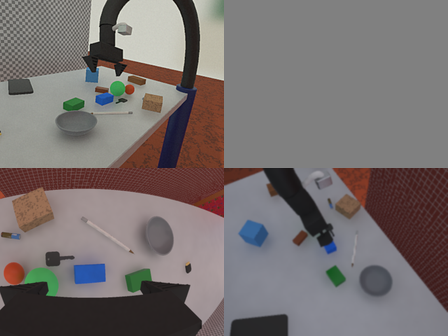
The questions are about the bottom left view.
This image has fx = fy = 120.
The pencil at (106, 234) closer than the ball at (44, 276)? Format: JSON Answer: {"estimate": false}
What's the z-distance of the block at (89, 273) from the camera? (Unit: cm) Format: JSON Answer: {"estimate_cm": 19.3}
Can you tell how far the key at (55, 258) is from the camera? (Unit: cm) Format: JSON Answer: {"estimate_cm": 19.4}
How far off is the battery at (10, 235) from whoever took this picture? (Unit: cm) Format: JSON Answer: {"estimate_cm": 15.8}
